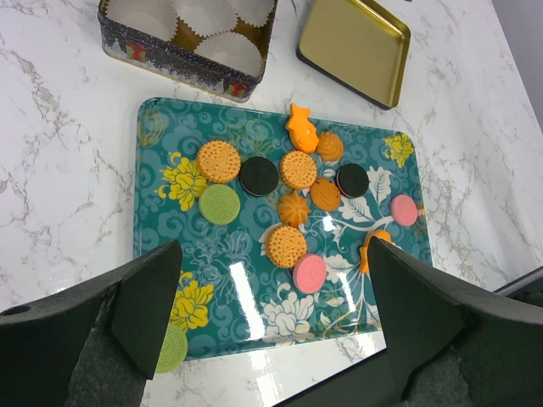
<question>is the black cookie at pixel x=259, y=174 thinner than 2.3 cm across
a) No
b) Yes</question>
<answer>a</answer>
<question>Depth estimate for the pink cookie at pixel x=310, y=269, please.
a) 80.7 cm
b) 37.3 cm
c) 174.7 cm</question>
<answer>b</answer>
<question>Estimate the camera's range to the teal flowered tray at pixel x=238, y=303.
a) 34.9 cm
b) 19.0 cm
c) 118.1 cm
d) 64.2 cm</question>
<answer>a</answer>
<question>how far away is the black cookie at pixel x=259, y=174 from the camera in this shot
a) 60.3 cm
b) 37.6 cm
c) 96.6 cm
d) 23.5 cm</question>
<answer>b</answer>
